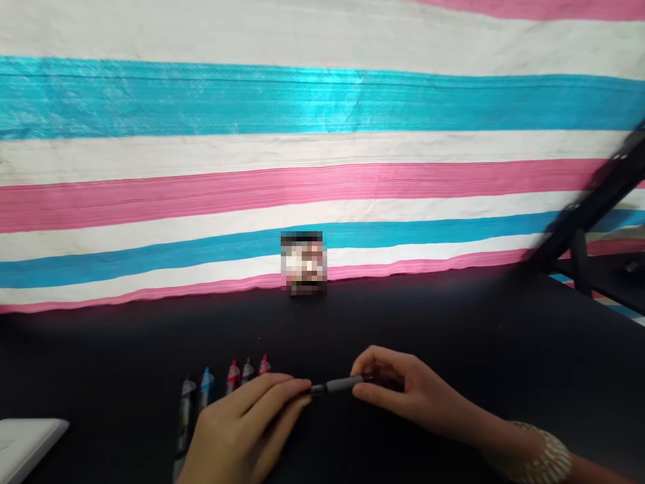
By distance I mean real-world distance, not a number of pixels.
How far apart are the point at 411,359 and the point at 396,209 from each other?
0.28 m

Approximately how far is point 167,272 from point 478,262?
0.67 metres

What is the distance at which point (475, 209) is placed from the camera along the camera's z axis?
375 millimetres

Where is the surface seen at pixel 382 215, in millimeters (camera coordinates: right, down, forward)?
(108, -63, 367)

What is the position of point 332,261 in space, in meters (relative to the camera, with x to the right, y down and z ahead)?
(0.021, 0.054, 0.431)

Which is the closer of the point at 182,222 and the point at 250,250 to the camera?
the point at 182,222

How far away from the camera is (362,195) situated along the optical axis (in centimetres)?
34.3

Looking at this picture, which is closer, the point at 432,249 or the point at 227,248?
the point at 227,248

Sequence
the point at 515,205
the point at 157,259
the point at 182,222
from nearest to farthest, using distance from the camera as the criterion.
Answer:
the point at 182,222
the point at 157,259
the point at 515,205

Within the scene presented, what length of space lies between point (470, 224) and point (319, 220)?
0.30m

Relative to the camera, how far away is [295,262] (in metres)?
0.41

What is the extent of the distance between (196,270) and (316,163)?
0.32m

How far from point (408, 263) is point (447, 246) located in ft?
0.32

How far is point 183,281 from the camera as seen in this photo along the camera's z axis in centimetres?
39.0

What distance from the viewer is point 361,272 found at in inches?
17.93

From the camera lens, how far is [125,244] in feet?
1.01

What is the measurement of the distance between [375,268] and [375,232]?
0.387 ft

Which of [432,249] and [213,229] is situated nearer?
[213,229]

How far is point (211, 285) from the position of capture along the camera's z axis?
410 mm

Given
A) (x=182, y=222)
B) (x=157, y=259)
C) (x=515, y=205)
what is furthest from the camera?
(x=515, y=205)

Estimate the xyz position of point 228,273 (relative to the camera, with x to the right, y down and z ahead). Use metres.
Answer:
(-0.180, 0.078, 0.401)

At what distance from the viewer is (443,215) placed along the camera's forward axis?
0.37 m

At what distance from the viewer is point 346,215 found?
36.7cm
